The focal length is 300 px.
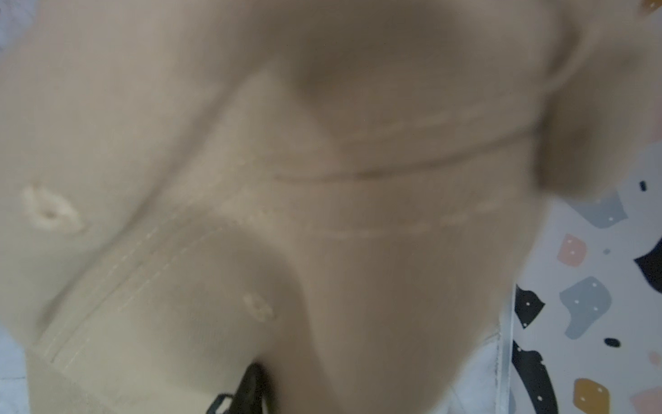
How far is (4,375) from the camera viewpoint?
108 millimetres

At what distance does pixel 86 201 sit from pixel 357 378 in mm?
80

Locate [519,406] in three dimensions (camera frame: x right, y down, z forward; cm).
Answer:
(14.3, 14.3, 25.7)

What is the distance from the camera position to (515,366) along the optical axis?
0.262 metres

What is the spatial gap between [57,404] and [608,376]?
291mm

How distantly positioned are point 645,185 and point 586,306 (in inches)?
3.03

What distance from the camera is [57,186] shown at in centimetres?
6.1

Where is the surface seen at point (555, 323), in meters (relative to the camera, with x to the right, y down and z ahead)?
(0.157, 0.077, 0.239)

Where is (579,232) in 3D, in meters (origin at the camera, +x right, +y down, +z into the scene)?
(0.165, 0.016, 0.230)

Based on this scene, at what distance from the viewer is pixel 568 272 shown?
23.5 cm

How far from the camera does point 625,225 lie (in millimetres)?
208

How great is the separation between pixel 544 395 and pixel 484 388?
0.086 metres

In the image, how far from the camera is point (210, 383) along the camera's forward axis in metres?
0.093

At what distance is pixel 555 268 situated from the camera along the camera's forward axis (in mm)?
242

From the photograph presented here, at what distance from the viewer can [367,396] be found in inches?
3.34

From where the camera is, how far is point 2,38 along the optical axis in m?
0.109
